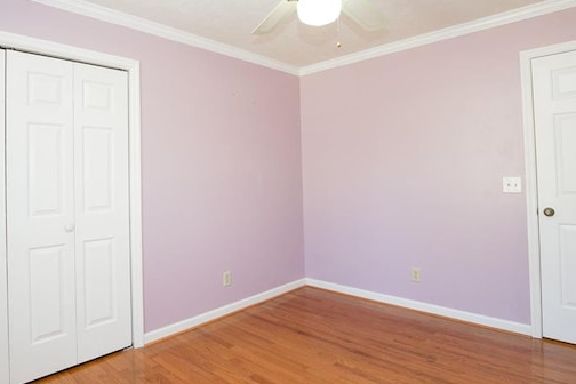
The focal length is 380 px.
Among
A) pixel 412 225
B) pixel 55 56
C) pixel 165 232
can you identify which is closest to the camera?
pixel 55 56

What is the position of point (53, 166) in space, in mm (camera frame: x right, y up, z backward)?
(-1554, 171, -2431)

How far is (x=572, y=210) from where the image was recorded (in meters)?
2.88

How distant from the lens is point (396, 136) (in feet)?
12.1

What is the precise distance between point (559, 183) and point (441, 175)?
2.75 feet

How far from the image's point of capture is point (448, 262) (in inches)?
136

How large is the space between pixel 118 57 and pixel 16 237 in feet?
4.61

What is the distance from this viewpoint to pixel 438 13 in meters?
2.93

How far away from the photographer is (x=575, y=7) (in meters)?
2.77

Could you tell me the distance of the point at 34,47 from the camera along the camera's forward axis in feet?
7.54

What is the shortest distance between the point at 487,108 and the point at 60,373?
3.73 metres

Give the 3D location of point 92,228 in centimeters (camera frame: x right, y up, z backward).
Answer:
(-139, -25, -264)

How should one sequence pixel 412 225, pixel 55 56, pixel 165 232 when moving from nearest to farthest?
pixel 55 56
pixel 165 232
pixel 412 225

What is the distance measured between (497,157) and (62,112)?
3.29 metres

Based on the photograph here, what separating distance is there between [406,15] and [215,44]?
1627 mm

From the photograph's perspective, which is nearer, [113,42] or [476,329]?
[113,42]

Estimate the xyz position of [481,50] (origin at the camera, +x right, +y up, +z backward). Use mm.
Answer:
(1598, 1172, -3178)

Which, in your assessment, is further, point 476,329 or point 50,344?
point 476,329

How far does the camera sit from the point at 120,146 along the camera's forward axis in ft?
9.08

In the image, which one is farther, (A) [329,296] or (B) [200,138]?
(A) [329,296]

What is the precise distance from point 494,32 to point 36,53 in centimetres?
341

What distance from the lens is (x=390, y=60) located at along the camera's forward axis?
3.66m

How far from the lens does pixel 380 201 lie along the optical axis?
382 centimetres
